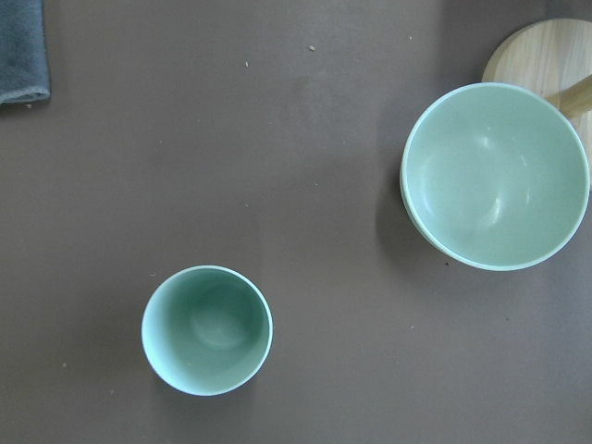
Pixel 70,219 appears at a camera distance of 0.340 metres.
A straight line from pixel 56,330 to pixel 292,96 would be 0.264 metres long.
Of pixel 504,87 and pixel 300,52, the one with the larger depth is pixel 300,52.
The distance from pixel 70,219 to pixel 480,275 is 0.333 metres.
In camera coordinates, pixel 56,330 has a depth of 0.331 metres.
